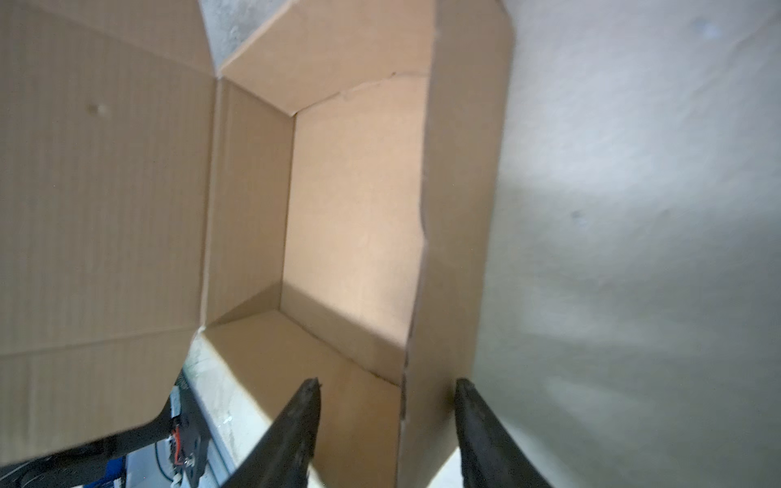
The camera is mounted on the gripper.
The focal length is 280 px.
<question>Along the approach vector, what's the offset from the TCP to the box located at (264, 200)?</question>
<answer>Approximately 121 mm.</answer>
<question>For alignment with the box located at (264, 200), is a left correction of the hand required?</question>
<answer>yes</answer>
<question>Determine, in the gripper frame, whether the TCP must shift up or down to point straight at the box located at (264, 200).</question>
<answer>Up.</answer>
